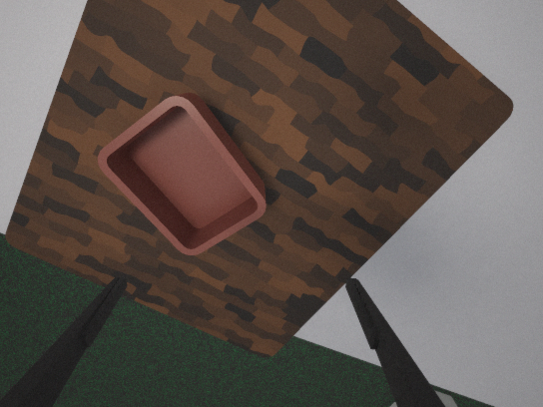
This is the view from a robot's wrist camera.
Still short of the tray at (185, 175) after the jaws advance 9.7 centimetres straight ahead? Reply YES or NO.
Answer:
YES
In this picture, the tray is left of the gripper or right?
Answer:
Left
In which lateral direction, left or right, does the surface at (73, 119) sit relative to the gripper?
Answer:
Left
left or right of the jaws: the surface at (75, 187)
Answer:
Left
